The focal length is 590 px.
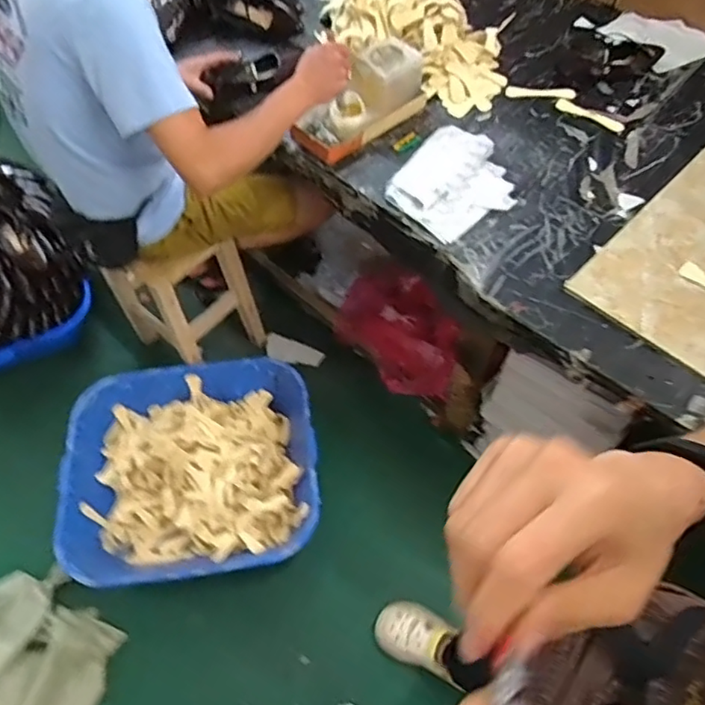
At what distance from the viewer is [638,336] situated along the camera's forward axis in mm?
930

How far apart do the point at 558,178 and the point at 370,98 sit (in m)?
0.411

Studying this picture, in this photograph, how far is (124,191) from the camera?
3.703 ft

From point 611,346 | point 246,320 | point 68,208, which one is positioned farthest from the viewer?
point 246,320

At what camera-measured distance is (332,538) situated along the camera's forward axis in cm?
146.2

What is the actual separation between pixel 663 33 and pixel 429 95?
0.546 meters

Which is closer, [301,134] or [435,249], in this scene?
[435,249]

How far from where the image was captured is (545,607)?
22.5 cm

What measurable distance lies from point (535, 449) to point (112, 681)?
142.3 cm

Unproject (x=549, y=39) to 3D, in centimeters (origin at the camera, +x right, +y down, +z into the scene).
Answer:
(46.4, -73.8, 140.3)

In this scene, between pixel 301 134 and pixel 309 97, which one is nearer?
pixel 309 97

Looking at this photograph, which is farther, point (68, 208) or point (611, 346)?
point (68, 208)

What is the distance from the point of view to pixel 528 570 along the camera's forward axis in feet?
0.687

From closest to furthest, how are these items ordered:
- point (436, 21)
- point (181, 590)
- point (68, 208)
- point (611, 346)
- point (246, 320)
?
1. point (611, 346)
2. point (68, 208)
3. point (436, 21)
4. point (181, 590)
5. point (246, 320)

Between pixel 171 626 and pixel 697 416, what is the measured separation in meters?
1.209

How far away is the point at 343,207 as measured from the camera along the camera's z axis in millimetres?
1181

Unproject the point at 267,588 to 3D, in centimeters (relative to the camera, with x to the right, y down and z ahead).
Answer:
(-20.1, 56.0, 140.7)

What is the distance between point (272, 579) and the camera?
1.413 meters

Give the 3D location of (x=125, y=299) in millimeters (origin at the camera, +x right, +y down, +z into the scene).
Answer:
(-616, -145, 1615)

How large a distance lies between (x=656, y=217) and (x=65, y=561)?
138.3 centimetres

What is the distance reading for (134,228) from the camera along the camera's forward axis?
1228 mm

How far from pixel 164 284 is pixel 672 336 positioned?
40.67 inches

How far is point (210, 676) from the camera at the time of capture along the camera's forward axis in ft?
4.404
